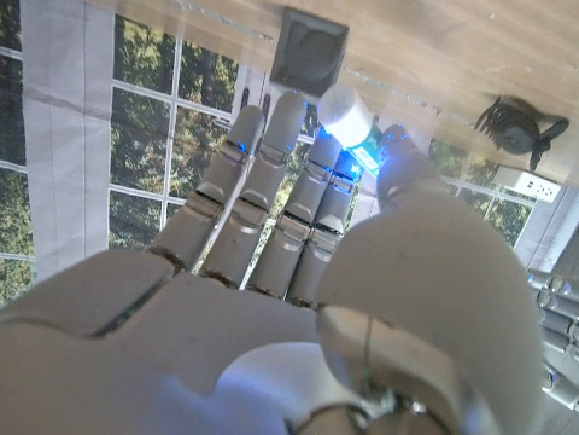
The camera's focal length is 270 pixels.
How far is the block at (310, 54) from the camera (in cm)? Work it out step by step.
Real span ≈ 5.4 cm
Edge pixels: (277, 44), (341, 64)
Span in the image = √((341 - 277)² + (64 - 44)²) = 67 px
Depth = focal length · real span / span in the image = 270 · 5.4 / 67 = 21.8 cm
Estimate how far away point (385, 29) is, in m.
0.196
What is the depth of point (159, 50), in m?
0.519
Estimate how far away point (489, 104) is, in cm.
27.7
